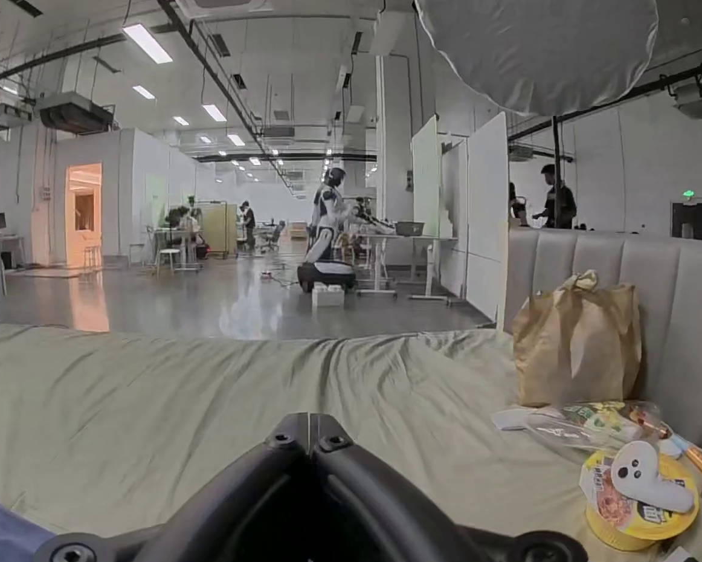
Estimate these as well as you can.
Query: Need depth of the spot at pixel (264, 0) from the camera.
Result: 2.69 metres
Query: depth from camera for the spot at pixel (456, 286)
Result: 3.84 metres
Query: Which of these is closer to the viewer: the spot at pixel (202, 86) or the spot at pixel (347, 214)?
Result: the spot at pixel (347, 214)
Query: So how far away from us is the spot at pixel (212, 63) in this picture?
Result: 5.46 metres
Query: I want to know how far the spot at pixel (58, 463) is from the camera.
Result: 0.34 metres
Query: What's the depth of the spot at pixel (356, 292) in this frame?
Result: 4.09 metres
